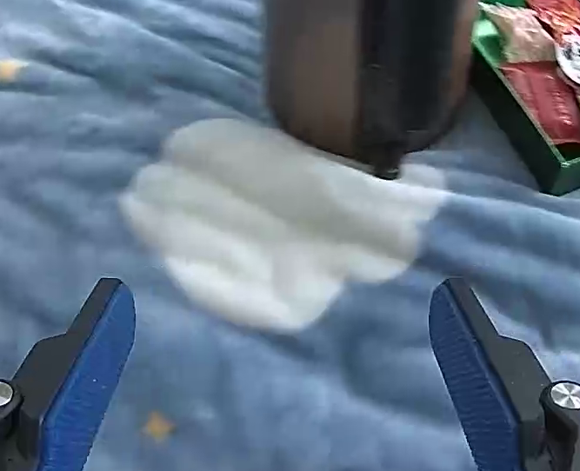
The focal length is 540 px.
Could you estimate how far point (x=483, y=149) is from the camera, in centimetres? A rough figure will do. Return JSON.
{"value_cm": 33}
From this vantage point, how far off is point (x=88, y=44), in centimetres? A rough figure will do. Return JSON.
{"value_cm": 39}
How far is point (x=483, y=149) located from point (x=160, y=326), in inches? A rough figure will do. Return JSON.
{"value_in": 9}
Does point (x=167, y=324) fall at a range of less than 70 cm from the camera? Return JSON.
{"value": true}
